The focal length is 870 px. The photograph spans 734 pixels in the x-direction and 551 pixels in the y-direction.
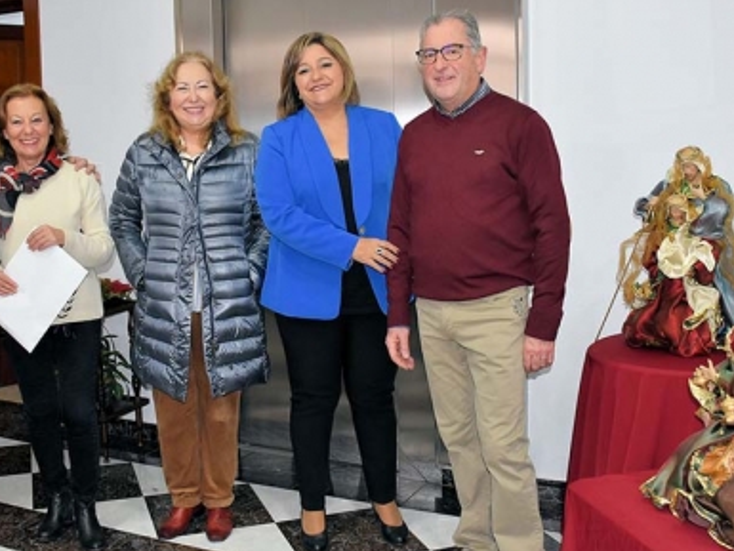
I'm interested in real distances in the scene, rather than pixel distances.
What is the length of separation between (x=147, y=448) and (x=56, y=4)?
194 cm

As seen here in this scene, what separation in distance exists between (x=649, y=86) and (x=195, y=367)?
1662mm

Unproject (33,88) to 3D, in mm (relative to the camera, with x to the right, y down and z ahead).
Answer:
(-989, -554, 2538)

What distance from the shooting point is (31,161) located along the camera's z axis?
257 centimetres

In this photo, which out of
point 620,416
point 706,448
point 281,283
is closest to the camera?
point 706,448

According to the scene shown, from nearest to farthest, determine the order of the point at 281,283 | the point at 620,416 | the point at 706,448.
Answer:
the point at 706,448, the point at 620,416, the point at 281,283

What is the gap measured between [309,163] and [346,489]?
50.4 inches

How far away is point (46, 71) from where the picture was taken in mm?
3769

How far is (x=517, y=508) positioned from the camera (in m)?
2.27

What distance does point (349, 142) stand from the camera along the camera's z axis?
2.49 meters

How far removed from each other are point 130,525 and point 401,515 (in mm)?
898

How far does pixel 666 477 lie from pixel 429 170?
984 millimetres

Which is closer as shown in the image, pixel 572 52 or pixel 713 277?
pixel 713 277

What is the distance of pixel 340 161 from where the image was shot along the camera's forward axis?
8.19 ft

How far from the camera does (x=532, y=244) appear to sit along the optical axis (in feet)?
7.27

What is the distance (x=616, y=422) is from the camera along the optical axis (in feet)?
7.06

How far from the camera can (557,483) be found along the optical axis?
9.92 feet

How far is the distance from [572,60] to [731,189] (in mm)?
649

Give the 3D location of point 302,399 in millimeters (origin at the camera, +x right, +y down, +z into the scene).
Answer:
(-195, 371, 2622)

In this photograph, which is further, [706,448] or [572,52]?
[572,52]

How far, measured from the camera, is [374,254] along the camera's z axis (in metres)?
2.35

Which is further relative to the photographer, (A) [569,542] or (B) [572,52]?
(B) [572,52]

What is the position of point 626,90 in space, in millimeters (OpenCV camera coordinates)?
(814, -582, 2762)
